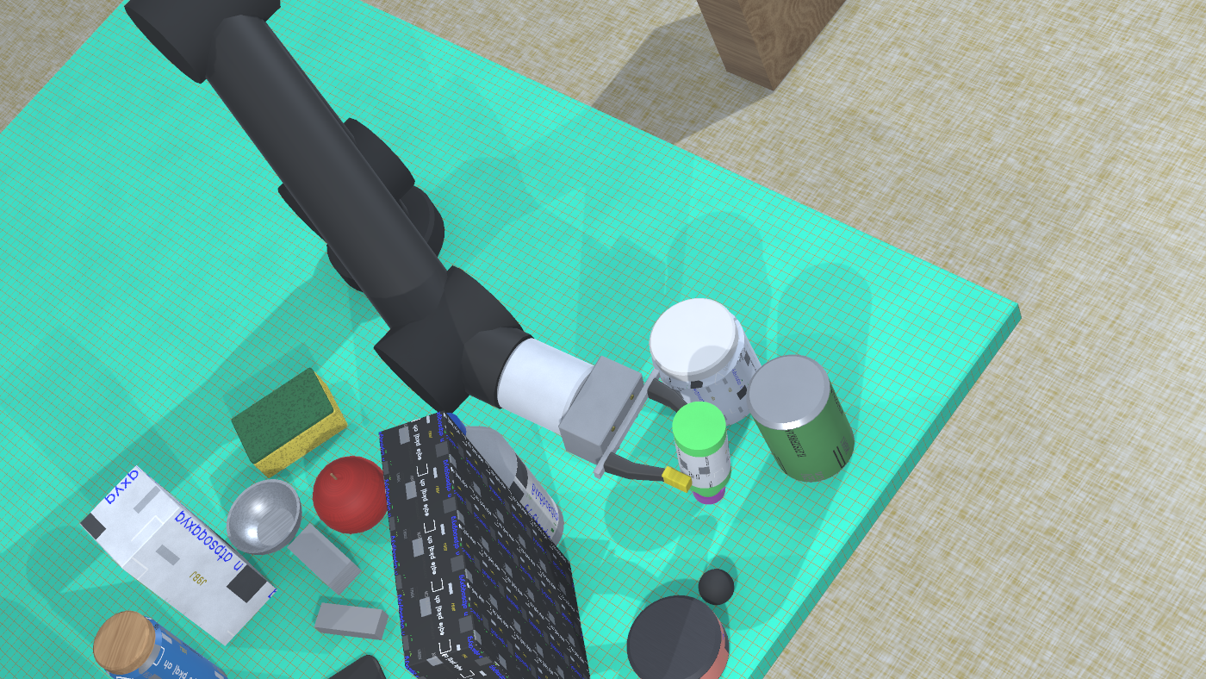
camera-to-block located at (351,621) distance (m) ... 1.69
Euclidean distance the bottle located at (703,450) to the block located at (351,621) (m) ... 0.41
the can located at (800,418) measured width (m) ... 0.07
